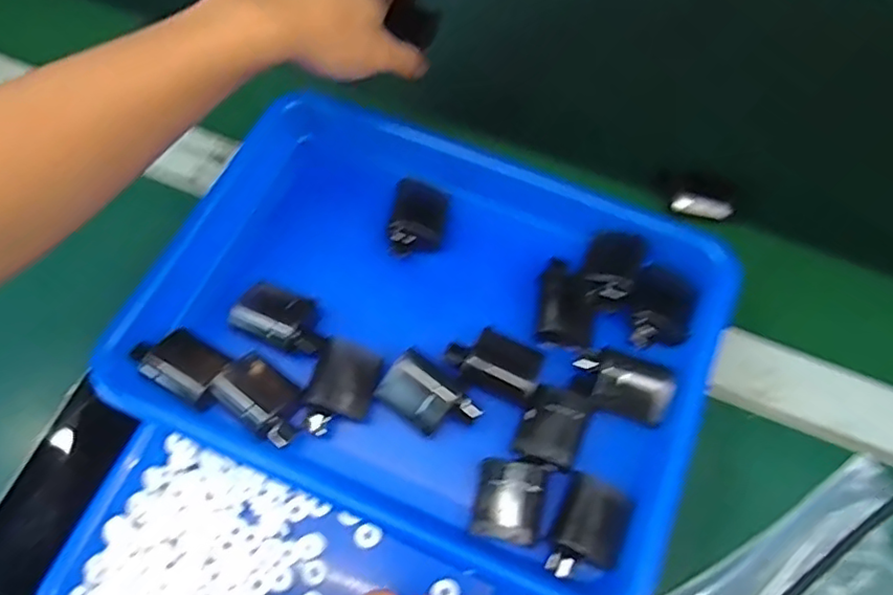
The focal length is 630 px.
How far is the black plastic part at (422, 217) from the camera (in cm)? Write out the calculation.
Opposite edges: (409, 178), (409, 255)
Real size ≈ 5.0 cm
Size in the image = 255 - 178 = 77 px
Distance from the camera = focal length × real size / size in the image = 630 × 5.0 / 77 = 40.9 cm
